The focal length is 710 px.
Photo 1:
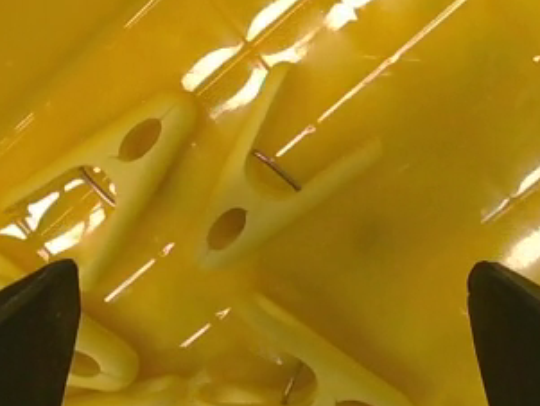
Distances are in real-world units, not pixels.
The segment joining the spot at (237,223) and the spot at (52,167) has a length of 5.1 cm.
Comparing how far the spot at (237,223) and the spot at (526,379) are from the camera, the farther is the spot at (237,223).
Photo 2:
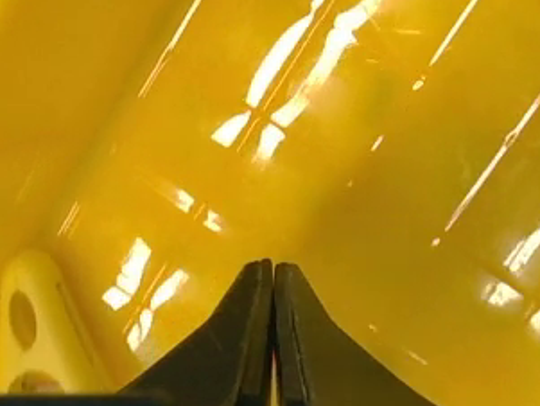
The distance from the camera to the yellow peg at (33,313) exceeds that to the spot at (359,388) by 8.9 cm.
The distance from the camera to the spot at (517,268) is 16.0 cm.
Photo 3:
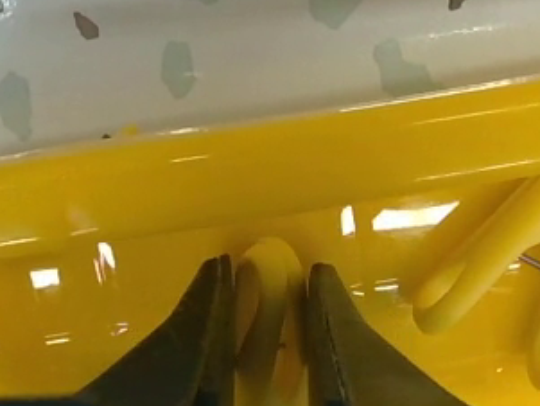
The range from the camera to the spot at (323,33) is 14.4 cm.
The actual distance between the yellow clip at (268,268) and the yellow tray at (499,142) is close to 5.9 cm.
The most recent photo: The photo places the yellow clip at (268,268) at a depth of 13.8 cm.
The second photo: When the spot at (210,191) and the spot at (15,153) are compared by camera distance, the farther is the spot at (210,191).
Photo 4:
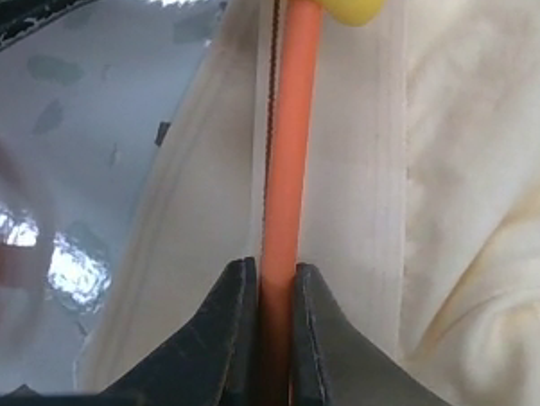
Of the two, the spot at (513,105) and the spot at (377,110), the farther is the spot at (377,110).
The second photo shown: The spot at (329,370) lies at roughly 8.8 cm from the camera.
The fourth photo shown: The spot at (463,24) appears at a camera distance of 15.9 cm.
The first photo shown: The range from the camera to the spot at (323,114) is 18.7 cm.
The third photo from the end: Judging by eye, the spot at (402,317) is 16.6 cm from the camera.
